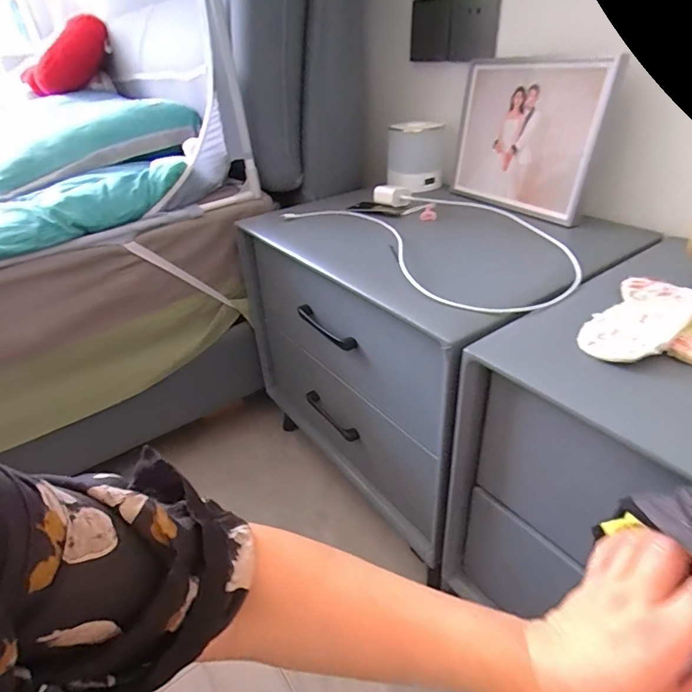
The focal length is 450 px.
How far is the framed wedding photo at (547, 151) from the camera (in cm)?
65.7
